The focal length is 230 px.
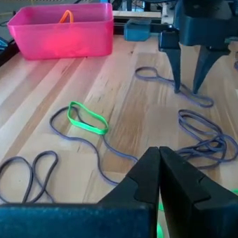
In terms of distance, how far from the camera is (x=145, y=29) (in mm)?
281

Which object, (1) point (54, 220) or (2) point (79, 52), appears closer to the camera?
(1) point (54, 220)

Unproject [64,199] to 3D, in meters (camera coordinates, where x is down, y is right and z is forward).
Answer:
(0.075, -0.050, 0.216)

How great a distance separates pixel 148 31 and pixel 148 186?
0.253 meters

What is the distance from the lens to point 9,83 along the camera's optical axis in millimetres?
384

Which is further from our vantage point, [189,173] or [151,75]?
[151,75]

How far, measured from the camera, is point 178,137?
0.266 m

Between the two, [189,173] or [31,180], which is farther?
[31,180]

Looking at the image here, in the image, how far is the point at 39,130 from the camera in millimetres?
291

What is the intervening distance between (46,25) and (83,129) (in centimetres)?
21.6

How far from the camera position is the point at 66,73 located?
40.0cm

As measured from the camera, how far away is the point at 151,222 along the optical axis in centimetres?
3.5

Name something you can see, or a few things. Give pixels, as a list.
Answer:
- green band (86, 118)

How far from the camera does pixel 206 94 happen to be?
0.329 m

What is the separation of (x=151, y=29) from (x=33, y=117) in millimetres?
194

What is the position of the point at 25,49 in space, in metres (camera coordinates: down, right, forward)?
(-0.126, -0.167, 0.425)

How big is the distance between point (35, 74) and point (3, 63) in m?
0.082

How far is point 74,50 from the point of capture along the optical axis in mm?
431
